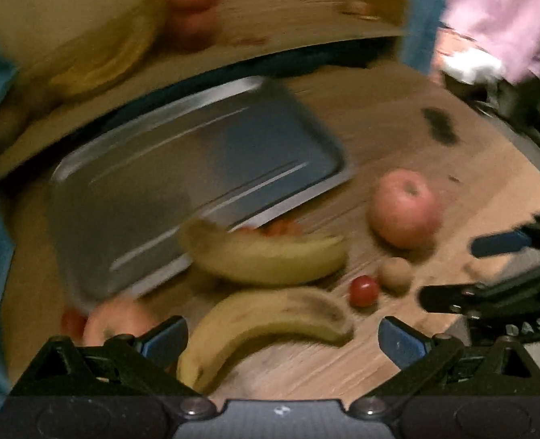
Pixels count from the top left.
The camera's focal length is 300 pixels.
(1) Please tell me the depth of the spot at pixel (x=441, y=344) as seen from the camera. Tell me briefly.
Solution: Depth: 8.1 centimetres.
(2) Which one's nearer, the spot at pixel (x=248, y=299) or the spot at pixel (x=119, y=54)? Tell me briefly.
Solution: the spot at pixel (x=248, y=299)
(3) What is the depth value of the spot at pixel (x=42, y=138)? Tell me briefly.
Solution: About 27.9 centimetres.
